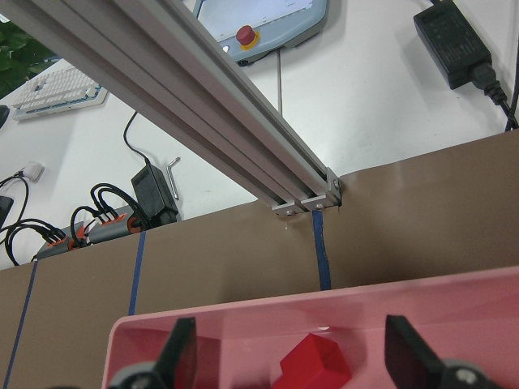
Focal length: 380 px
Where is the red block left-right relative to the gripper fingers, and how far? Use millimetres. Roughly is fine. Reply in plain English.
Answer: 26mm right, roughly.
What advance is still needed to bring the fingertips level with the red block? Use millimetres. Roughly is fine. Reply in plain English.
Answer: Estimated 113mm.
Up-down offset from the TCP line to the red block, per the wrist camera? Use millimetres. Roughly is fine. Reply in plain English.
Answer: 83mm down in the wrist view.
